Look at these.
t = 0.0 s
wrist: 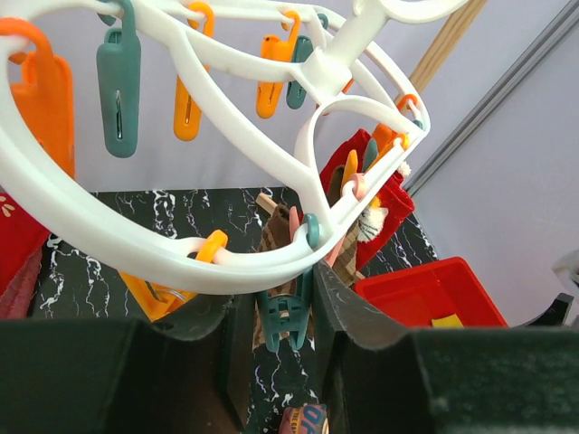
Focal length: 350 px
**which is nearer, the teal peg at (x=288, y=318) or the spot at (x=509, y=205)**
the teal peg at (x=288, y=318)

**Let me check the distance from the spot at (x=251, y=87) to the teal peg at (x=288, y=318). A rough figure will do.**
about 19 in

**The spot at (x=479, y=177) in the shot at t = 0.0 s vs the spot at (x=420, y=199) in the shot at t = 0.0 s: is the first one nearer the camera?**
yep

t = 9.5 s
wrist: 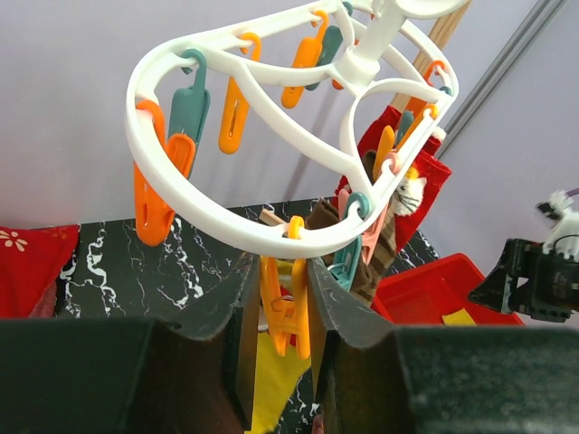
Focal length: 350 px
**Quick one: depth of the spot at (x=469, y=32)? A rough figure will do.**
about 25 in

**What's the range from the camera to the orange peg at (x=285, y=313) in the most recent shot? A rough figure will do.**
about 7 in

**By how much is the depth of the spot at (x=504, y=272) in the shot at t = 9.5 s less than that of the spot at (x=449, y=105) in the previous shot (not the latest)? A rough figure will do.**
10 in

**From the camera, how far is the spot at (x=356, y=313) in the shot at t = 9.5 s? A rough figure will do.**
about 3 in

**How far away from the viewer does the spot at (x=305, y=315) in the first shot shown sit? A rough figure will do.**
about 5 in

